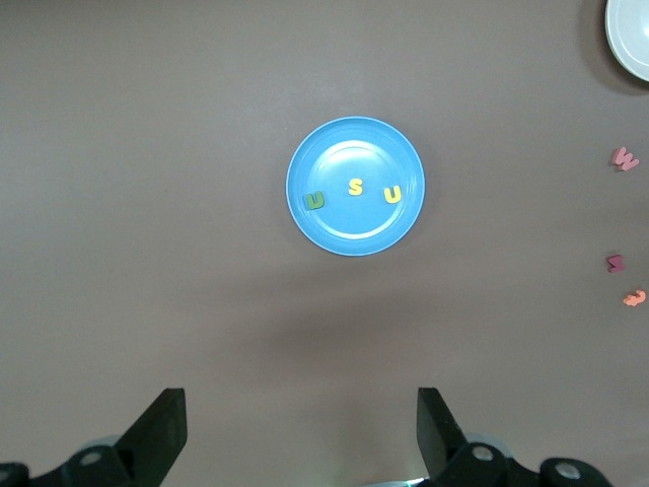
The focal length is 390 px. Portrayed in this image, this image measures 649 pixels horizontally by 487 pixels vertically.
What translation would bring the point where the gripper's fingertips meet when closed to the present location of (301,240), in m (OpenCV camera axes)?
(-0.029, -0.073, 0.435)

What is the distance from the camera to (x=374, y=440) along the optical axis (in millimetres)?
656

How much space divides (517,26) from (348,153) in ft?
0.97

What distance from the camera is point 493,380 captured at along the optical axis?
0.64 m

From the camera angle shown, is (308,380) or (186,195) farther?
(308,380)

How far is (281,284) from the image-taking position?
61.0cm

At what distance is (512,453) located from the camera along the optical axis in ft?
2.17

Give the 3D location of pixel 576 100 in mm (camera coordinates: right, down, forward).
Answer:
(361, -214, 566)

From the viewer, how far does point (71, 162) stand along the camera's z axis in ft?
1.89

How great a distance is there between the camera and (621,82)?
56.2 cm

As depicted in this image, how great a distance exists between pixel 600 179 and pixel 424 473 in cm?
55.2

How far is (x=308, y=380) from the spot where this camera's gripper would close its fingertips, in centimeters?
49.8

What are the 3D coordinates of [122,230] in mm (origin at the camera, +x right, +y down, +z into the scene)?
(-313, -26, 595)

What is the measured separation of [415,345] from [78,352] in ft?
1.78

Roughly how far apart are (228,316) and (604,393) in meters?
0.63

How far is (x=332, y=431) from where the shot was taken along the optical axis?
2.143 ft

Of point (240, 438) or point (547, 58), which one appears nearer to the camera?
point (547, 58)

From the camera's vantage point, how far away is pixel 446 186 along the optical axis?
58.6cm

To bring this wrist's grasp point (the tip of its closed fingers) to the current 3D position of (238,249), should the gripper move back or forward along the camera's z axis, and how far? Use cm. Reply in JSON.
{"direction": "forward", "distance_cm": 43.6}

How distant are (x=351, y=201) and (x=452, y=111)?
0.20 m

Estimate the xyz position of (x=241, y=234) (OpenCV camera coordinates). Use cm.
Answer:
(-13.0, -2.0, 59.7)

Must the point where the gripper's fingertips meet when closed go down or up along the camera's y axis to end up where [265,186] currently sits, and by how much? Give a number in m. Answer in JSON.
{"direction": "up", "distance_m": 0.154}

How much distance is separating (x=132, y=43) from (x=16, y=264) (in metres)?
0.38

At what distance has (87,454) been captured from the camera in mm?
104
